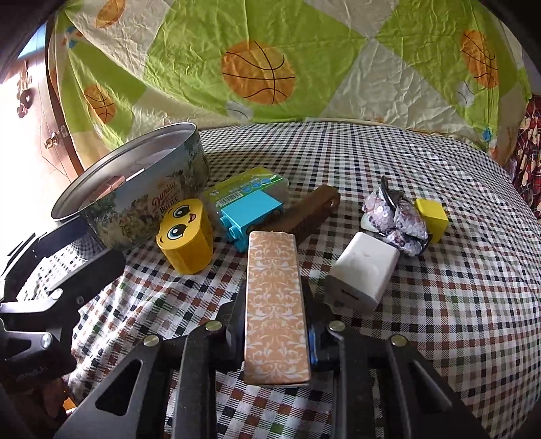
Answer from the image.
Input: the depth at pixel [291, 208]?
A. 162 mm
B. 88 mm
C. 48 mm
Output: A. 162 mm
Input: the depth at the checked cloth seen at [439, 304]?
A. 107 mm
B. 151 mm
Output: A. 107 mm
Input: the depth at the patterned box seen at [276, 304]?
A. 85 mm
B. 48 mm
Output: A. 85 mm
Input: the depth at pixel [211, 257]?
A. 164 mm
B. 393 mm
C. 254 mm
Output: A. 164 mm
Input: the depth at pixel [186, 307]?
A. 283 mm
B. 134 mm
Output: B. 134 mm
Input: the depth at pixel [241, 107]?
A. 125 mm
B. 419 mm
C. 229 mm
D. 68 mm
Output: B. 419 mm
